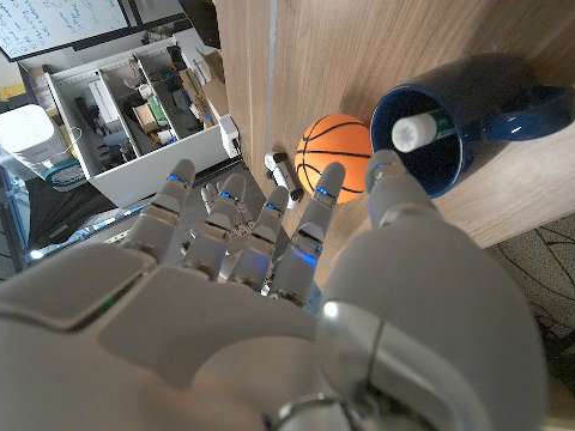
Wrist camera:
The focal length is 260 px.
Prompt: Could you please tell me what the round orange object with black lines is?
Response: It is a small toy basketball.

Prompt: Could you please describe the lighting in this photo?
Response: Indoor and fairly even.

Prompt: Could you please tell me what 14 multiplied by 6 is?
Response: 14 multiplied by 6 is 84.

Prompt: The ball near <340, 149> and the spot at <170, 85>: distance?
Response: About 222.4 cm.

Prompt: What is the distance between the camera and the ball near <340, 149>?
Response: About 33.3 cm.

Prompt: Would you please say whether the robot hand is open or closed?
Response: The robot hand is open, with its fingers extended.

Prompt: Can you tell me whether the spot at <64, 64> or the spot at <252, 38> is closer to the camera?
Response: The spot at <252, 38>.

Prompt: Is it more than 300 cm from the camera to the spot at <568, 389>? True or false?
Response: False.

